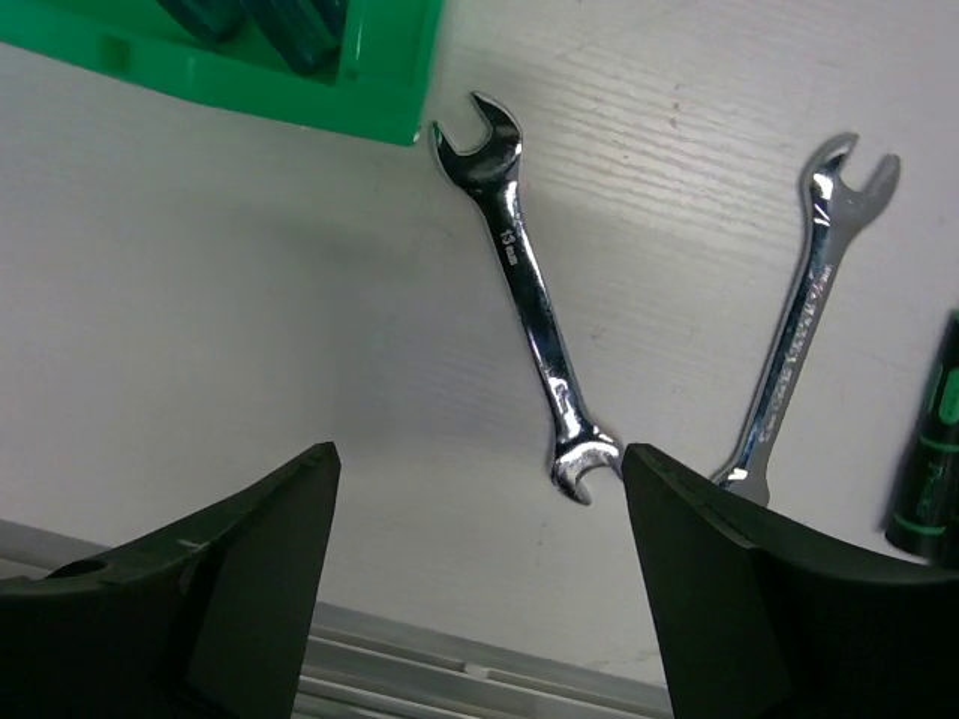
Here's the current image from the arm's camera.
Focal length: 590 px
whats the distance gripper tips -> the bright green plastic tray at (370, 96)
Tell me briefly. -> Roughly 0.096m.
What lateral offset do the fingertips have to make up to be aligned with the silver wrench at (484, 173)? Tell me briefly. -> Best guess: 0.002m to the right.
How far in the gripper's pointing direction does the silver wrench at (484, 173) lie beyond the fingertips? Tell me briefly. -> About 0.096m.
